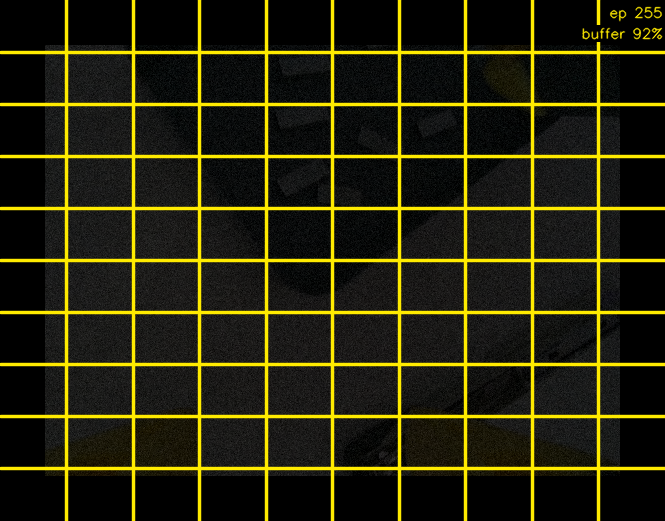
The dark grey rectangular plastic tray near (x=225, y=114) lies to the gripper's left.
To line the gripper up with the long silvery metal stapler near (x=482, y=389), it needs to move 5.0 inches to the right.
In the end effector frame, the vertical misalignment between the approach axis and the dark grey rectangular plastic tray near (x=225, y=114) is 2.4 inches up.
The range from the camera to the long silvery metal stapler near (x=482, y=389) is 10.5 inches.
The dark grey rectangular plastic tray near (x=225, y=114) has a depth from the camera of 9.8 inches.
